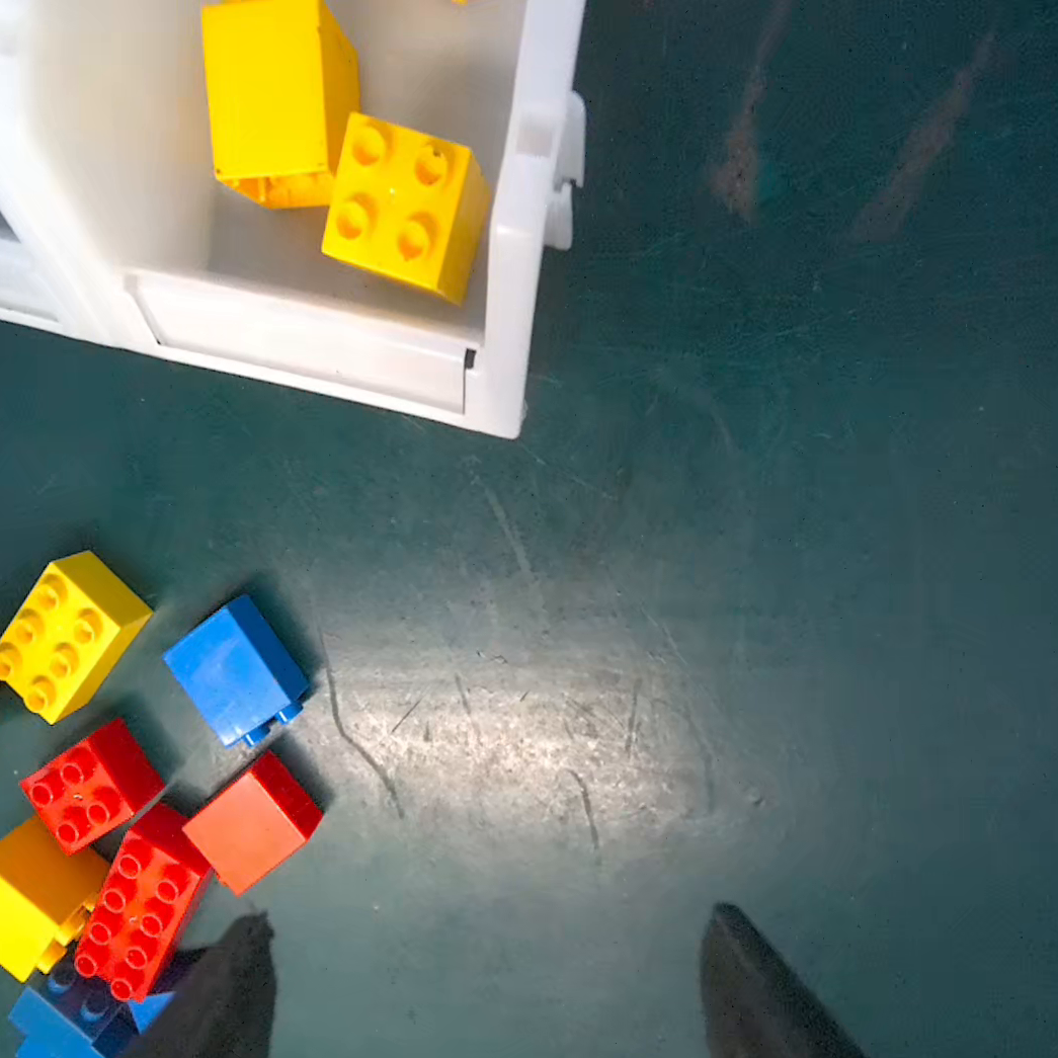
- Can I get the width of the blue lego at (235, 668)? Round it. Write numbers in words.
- four centimetres
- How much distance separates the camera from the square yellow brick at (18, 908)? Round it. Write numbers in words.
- twenty-five centimetres
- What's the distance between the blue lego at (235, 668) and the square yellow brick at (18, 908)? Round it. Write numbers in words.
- twelve centimetres
